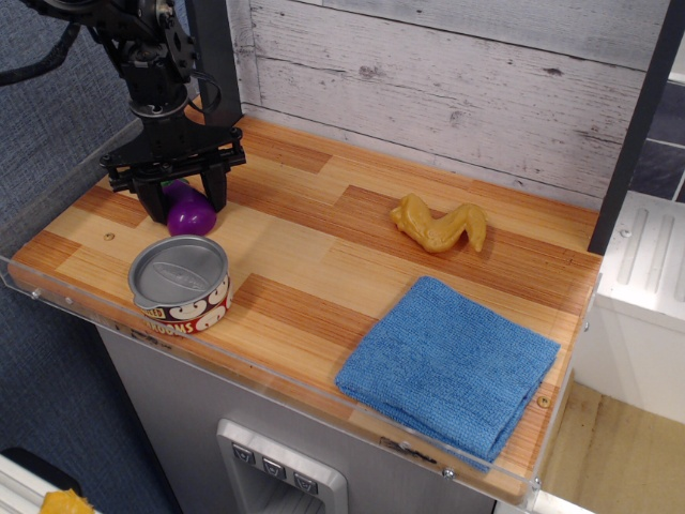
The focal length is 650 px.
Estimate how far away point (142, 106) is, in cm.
43.2
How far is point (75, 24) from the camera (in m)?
0.356
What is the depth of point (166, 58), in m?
0.409
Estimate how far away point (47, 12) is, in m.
0.336
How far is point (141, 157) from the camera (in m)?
0.466
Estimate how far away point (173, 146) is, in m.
0.460
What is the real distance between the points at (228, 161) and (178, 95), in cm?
7.2
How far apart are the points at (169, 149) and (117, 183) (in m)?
0.051
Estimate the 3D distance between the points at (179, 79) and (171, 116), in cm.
2.4
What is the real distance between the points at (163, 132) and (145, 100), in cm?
2.8
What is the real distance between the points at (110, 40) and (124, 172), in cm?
10.9
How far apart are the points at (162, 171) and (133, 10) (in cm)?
15.2
